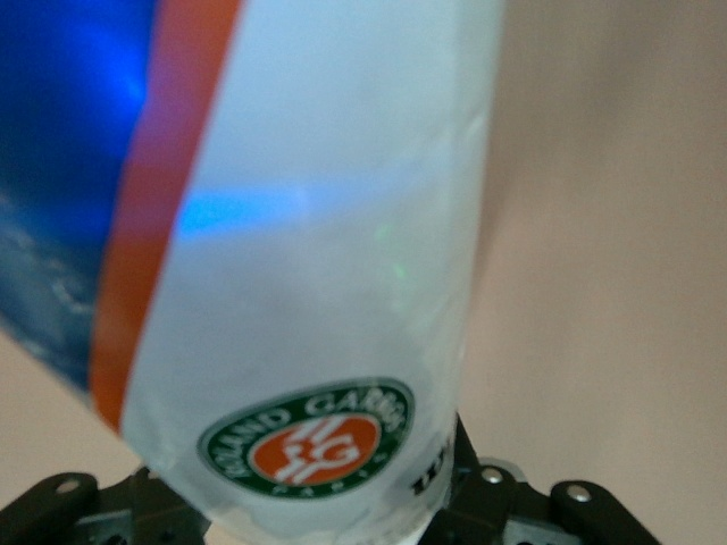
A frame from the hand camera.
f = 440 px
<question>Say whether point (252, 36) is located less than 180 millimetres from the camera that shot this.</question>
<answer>yep</answer>
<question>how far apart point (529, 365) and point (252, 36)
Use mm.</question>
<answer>Around 203 millimetres, point to point.</answer>
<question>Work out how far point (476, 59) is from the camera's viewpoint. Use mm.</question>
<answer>Its depth is about 188 millimetres.</answer>
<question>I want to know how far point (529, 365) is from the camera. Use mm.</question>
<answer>I'd say 239 millimetres.</answer>
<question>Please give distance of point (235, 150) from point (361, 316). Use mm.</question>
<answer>About 73 millimetres, straight-line.</answer>
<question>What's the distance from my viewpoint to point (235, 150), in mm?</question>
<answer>139 millimetres from the camera.</answer>
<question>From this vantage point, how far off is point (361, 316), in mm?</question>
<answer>Depth: 105 millimetres.</answer>
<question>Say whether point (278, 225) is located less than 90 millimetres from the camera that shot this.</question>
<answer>nope</answer>
